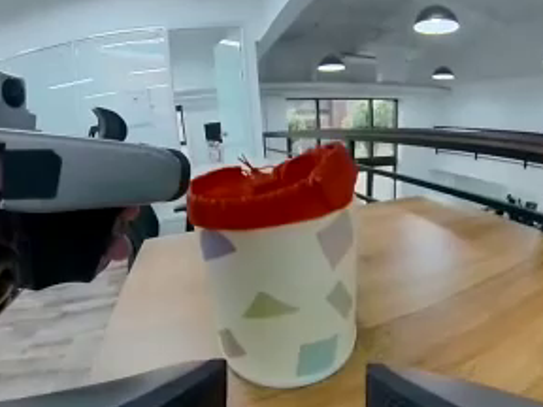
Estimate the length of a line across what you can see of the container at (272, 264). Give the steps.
True size ≈ 26.7 cm
Edge pixels: (267, 167), (312, 383)
Size in pixels = √((312 − 267)² + (383 − 167)²) = 221 px
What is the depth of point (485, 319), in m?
0.360
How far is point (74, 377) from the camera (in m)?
1.157
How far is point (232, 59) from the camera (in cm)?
333.5
